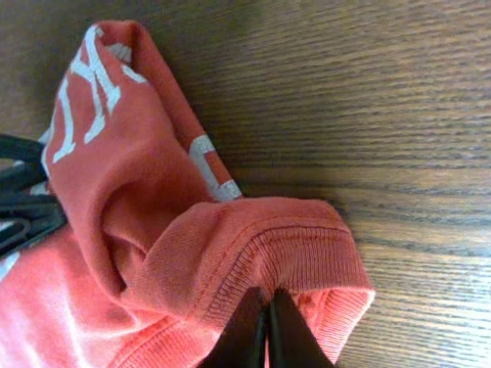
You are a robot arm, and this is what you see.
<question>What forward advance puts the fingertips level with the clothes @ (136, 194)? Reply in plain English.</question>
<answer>The approach-axis offset between the TCP and the clothes @ (136, 194) is 27 millimeters.</answer>
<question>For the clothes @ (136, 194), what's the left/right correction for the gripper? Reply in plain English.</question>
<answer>Compared with the fingertips, the clothes @ (136, 194) sits off to the side by 43 millimeters left.</answer>
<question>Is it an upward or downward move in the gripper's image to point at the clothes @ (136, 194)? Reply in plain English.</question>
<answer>In my own camera frame, to point at the clothes @ (136, 194) I have to go up.</answer>
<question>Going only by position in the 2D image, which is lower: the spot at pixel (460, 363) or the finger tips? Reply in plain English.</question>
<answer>The spot at pixel (460, 363) is lower in the 2D image.</answer>
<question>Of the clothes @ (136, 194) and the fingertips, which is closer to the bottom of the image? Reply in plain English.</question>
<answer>The fingertips are nearer the bottom of the image than the clothes @ (136, 194).</answer>
